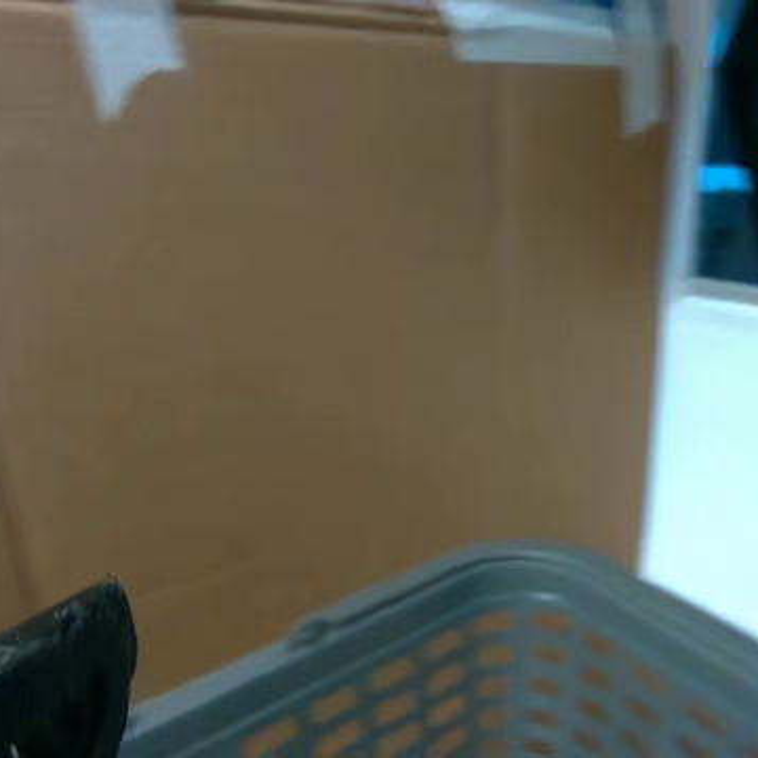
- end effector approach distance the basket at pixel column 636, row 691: 20.8 centimeters.
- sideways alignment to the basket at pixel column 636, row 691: Right: 10.1 centimeters.
